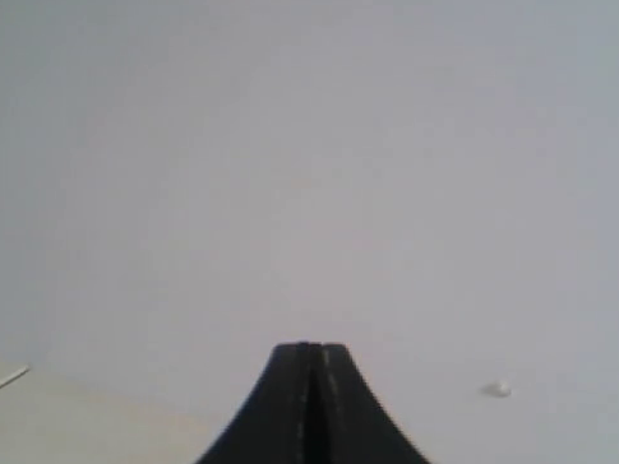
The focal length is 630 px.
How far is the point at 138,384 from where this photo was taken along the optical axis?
0.662 meters

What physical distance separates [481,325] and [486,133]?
0.174m

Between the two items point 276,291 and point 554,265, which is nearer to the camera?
point 554,265

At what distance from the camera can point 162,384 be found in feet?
2.151

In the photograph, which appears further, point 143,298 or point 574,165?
point 143,298

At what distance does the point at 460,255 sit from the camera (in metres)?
0.562

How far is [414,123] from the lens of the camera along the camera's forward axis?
0.542 meters

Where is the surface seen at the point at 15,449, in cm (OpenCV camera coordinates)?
(-26.1, 19.3, 56.8)

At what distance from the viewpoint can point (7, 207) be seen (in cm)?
64.6

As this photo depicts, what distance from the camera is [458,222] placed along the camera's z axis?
0.555m

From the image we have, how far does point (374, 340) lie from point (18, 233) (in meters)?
0.379

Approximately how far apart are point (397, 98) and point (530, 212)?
150 mm

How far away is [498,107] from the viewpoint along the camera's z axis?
1.720 ft

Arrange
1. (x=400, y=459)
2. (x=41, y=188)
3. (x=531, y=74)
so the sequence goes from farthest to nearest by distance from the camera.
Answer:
1. (x=41, y=188)
2. (x=531, y=74)
3. (x=400, y=459)

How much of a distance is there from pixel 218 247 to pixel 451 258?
0.220 meters

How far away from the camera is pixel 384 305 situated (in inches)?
23.13

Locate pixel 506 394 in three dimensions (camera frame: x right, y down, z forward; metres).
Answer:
(0.181, 0.150, 0.585)

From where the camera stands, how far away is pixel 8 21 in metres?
0.596

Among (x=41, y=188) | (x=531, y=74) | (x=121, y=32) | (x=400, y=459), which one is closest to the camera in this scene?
(x=400, y=459)

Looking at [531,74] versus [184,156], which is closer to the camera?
[531,74]

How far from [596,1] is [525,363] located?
0.311 m

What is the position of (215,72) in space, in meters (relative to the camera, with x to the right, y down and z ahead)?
(-0.086, -0.145, 0.567)

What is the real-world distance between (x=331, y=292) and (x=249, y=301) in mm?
82
